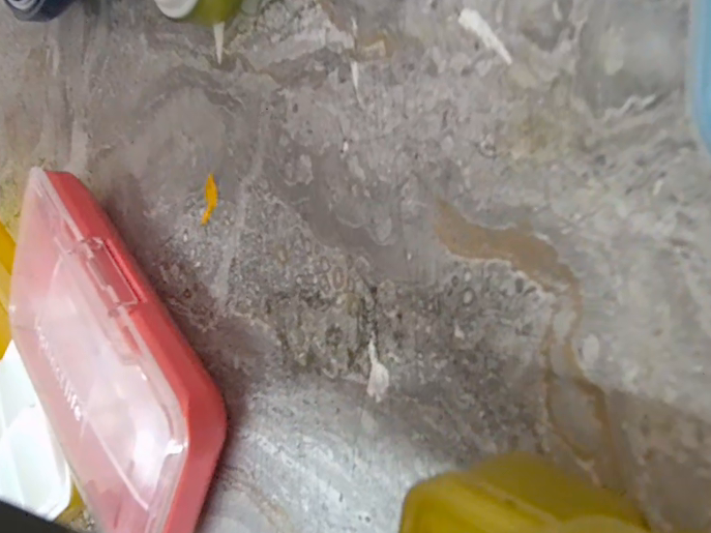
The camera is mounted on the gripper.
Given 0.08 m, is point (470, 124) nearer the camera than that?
no
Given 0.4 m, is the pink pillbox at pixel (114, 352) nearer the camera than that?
yes
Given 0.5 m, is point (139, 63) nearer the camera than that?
yes
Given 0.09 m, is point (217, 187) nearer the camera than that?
no
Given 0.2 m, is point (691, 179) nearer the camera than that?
yes
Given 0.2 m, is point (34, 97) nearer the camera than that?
no
